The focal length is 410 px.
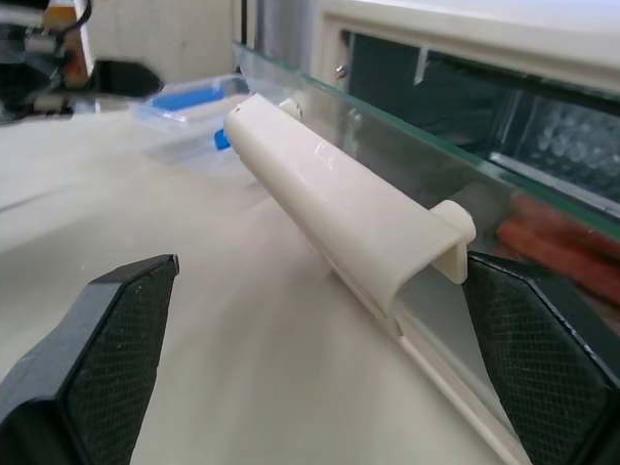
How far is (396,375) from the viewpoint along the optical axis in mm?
259

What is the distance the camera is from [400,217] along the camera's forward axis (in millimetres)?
99

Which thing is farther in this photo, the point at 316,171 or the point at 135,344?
the point at 316,171

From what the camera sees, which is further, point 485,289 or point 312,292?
point 312,292

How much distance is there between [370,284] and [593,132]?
33.0cm

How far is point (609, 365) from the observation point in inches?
2.29

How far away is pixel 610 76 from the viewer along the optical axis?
12.5cm

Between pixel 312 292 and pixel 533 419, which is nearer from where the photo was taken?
pixel 533 419

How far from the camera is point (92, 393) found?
0.06 metres

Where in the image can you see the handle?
[336,210]

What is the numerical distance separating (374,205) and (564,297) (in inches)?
1.88

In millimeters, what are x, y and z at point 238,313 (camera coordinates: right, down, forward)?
(-53, 60, 296)

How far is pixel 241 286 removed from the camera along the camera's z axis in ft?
1.05

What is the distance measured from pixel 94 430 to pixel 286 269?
28.0 cm

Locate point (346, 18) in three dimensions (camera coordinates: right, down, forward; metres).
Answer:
(0.020, -0.117, 0.221)

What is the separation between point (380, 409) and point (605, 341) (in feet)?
0.65

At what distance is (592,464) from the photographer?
6.0 cm

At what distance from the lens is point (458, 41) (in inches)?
6.50
